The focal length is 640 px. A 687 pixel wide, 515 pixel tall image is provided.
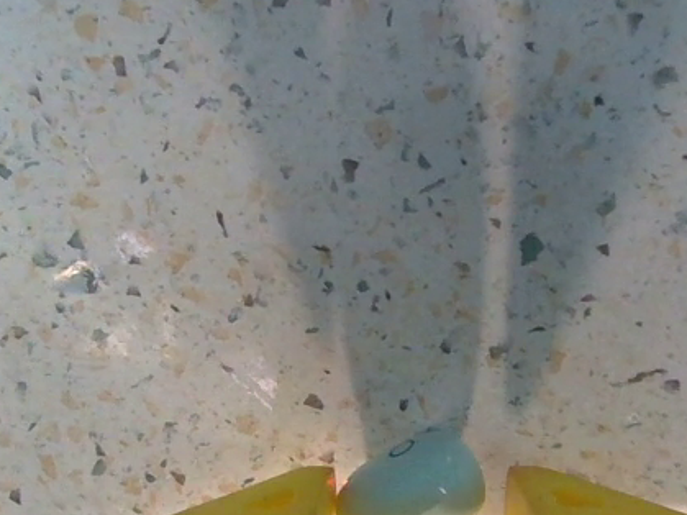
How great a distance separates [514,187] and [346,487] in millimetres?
49

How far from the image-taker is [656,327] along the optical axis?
87mm

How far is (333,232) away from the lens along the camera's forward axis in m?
0.094

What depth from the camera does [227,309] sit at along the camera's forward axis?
0.328 ft

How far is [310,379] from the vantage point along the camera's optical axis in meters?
0.099

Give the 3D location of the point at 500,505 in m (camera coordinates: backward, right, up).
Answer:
(-0.096, 0.024, -0.038)

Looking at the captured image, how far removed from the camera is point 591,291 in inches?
3.45

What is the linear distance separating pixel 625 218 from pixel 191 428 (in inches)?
2.89

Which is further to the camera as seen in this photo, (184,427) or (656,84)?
(184,427)

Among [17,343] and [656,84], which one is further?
[17,343]

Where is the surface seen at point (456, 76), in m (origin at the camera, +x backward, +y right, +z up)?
(-0.087, 0.016, 0.025)

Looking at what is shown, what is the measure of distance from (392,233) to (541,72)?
0.030 m

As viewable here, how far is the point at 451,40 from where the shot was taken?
0.086 m

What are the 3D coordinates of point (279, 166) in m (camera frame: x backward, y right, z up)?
(-0.094, -0.009, 0.013)

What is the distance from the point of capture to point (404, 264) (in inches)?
3.66

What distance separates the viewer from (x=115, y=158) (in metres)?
0.100

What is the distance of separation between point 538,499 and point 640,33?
6.1cm

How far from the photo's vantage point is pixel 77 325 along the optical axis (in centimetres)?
10.6

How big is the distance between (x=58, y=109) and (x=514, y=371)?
7.8cm

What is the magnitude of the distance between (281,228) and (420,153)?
0.023m
